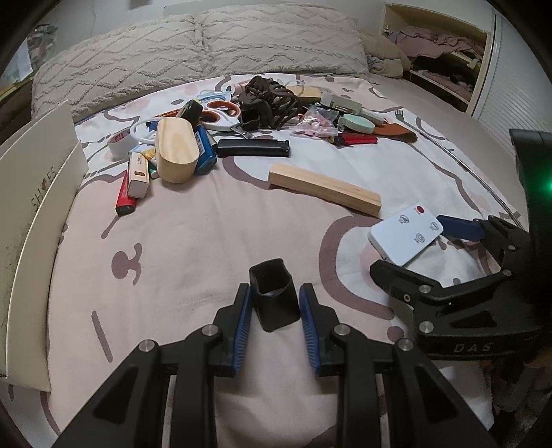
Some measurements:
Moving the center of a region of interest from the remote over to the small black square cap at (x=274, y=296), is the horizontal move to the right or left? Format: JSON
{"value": "left"}
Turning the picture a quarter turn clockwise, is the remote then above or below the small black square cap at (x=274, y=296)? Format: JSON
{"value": "below"}
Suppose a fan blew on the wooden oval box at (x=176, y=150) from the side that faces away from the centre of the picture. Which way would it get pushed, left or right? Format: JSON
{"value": "right"}
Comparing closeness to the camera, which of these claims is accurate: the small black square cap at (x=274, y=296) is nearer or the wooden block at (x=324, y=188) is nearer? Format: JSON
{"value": "the small black square cap is nearer"}
